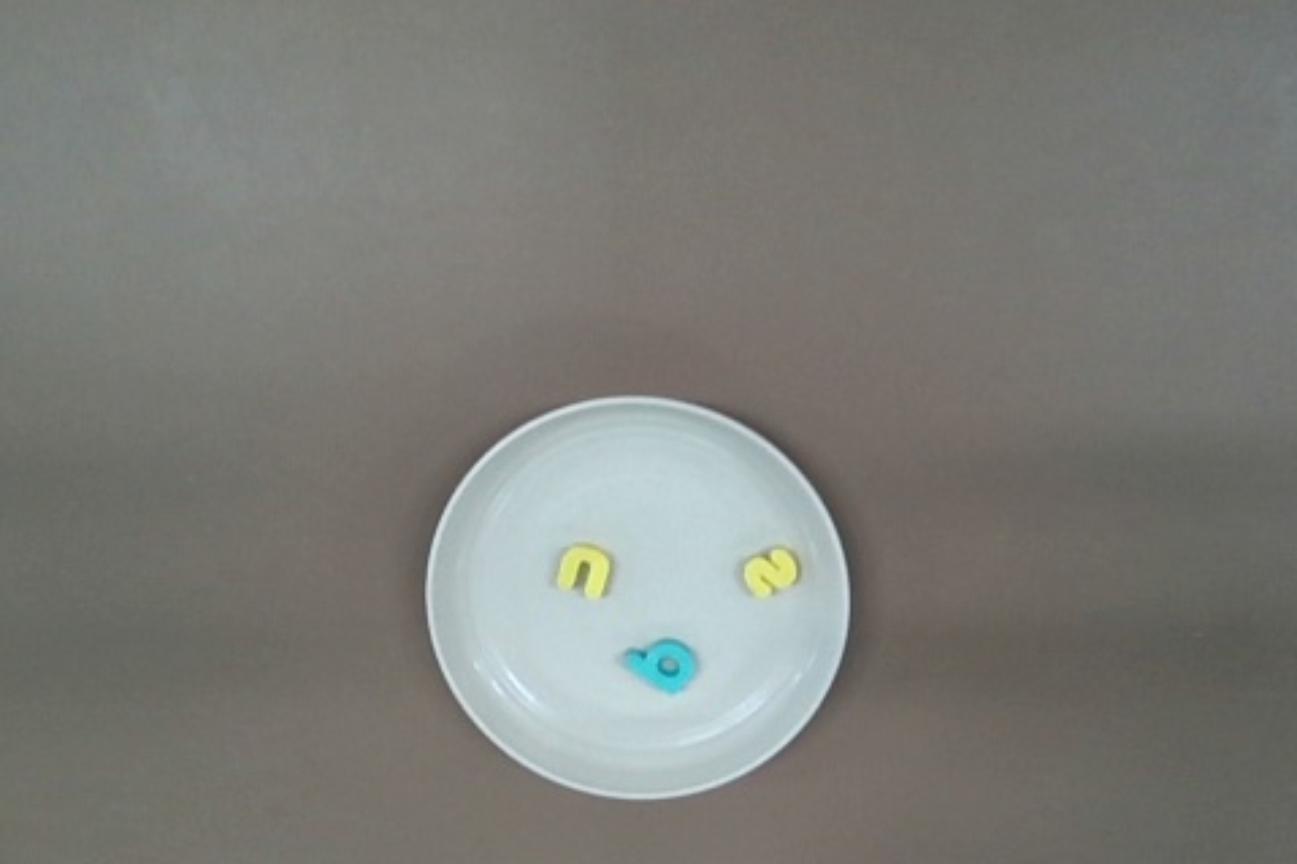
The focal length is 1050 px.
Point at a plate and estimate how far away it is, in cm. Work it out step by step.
Pixel: (491, 678)
Opposite edges: (426, 598), (851, 598)
Apparent size = 851 - 426 = 425 px
True size ≈ 20.2 cm
Distance = focal length × true size / apparent size = 1050 × 20.2 / 425 = 49.9 cm
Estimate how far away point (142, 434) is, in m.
0.516
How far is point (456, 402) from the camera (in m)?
0.500
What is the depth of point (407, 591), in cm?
52.7
